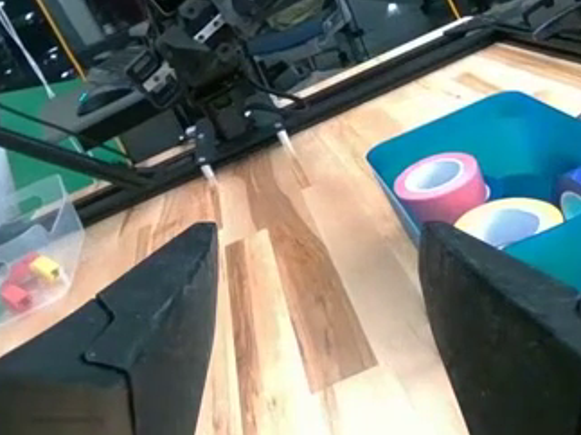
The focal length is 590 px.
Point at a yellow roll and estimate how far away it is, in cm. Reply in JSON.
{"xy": [509, 218], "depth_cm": 33.5}
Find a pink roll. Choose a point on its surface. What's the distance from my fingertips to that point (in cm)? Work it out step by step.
Where the fingertips would meet: at (330, 247), depth ~ 10.9 cm
Pink roll: at (437, 187), depth ~ 35.6 cm
Ahead = object depth - fingertip depth = 35.6 - 10.9 = 24.7 cm
Right of the fingertips ~ 8.9 cm
Down from the fingertips ~ 0.6 cm
Total distance = sqrt(ahead**2 + right**2 + down**2) = sqrt(24.7**2 + 8.9**2 + 0.6**2) = 26.3 cm
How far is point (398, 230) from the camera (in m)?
0.466
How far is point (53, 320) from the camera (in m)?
0.566
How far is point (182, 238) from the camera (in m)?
0.098
